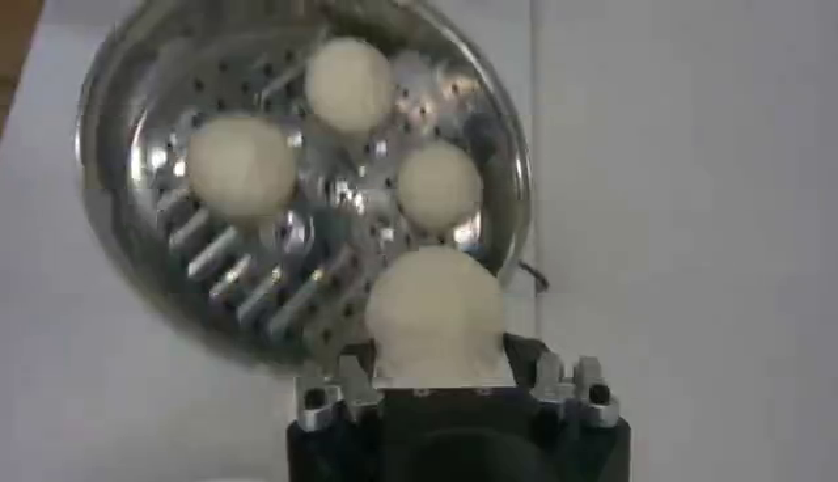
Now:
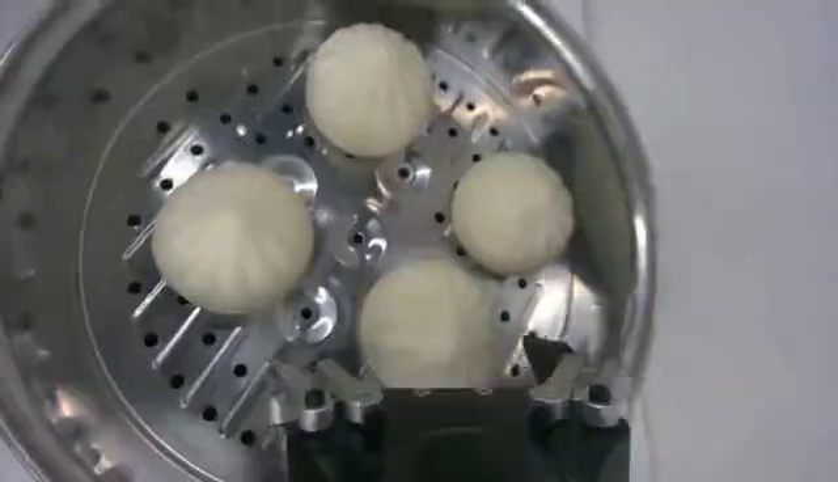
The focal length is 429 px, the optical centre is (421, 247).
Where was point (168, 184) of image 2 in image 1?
[197, 124]
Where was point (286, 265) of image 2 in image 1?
[277, 185]
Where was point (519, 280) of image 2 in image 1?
[438, 238]
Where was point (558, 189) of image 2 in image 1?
[470, 171]
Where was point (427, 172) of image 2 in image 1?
[384, 150]
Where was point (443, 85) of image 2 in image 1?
[405, 93]
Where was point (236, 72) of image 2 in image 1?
[257, 56]
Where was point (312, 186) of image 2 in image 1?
[299, 144]
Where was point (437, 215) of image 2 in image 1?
[387, 180]
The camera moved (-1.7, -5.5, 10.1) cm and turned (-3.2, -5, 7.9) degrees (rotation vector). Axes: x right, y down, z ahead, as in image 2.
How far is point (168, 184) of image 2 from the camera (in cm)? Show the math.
In image 1: (197, 124)
Lens distortion: small
With the camera's turn undone = (197, 124) rotated by (3.2, 5, -7.9) degrees = (224, 132)
Shift in x = 224 - 168 = 56 px
Pixels from centre = 224 - 421 = -197 px
Depth = (focal length × move right - pixels from centre × move ahead) / shift = (429 × (-1.7) - (-197) × 10.1) / 56 = (-729.3 - (-1989.7)) / 56 = 1260.4 / 56 = 22.5 cm
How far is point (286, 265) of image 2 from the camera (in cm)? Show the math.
In image 1: (277, 185)
Lens distortion: small
With the camera's turn undone = (277, 185) rotated by (3.2, 5, -7.9) degrees = (308, 180)
Shift in y = 180 - 265 = -85 px
Pixels from centre = 180 - 247 = -67 px
Depth = (focal length × move down - pixels from centre × move ahead) / shift = (429 × (-5.5) - (-67) × 10.1) / (-85) = (-2359.5 - (-676.7)) / (-85) = -1682.8 / (-85) = 19.8 cm
